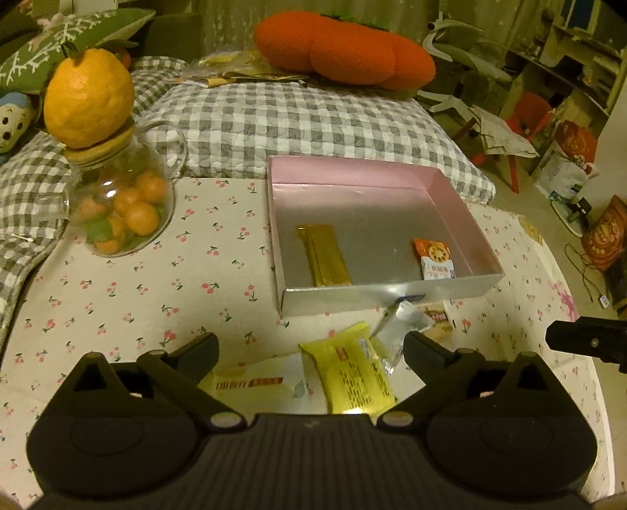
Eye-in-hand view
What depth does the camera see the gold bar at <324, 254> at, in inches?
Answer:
Its depth is about 11.6 inches.
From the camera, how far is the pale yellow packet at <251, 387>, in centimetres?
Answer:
Somewhere near 20.8 centimetres.
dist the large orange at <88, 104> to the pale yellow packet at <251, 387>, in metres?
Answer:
My estimate is 0.268 metres.
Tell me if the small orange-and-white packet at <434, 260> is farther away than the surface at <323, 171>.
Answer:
No
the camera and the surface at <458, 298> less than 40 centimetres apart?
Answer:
Yes
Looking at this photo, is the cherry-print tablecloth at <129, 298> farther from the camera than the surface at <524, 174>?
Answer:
No
